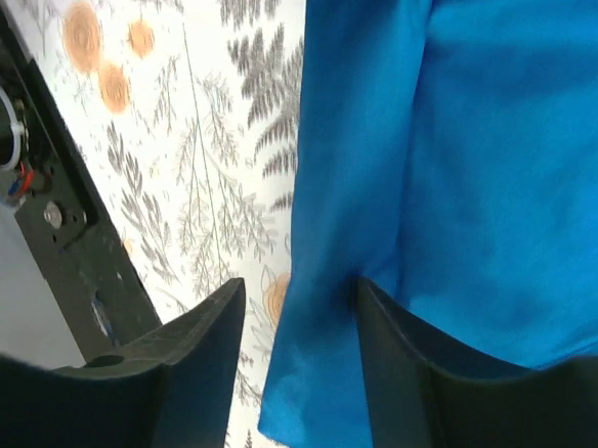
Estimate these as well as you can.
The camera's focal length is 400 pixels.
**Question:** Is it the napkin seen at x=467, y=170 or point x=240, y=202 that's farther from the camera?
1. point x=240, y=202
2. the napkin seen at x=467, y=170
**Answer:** 1

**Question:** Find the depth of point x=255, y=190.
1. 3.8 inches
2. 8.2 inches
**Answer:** 2

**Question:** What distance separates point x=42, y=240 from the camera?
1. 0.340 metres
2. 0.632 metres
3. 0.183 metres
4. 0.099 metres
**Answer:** 1

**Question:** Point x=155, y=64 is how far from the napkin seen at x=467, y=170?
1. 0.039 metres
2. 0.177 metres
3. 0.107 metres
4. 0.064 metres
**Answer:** 2

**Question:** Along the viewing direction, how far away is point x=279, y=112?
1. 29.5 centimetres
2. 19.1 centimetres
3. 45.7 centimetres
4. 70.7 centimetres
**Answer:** 2

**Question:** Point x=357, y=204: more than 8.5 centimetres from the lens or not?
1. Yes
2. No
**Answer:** 1

